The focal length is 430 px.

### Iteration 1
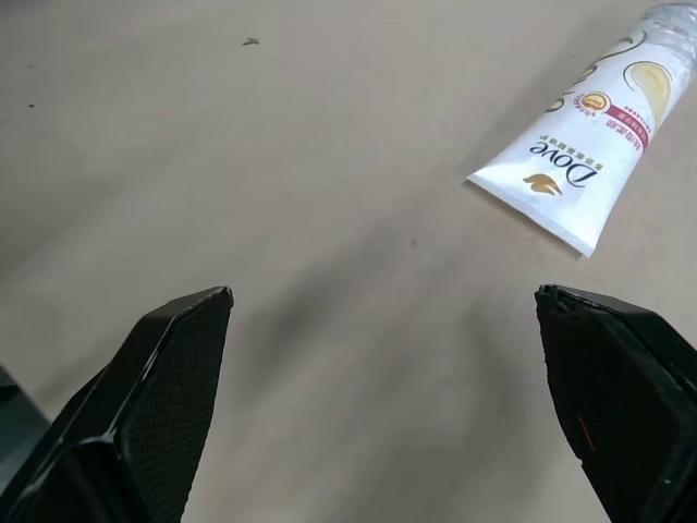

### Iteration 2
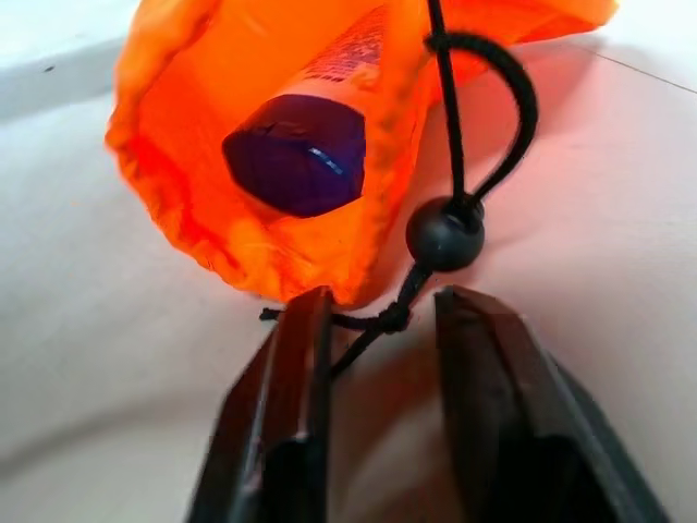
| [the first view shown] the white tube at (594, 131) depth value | 0.168 meters |
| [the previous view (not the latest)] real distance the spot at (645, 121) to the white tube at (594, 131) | 0.032 meters |
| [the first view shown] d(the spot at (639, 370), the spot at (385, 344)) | 0.081 meters |
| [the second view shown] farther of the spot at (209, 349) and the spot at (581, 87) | The spot at (581, 87) |
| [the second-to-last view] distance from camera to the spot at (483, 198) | 0.170 meters |
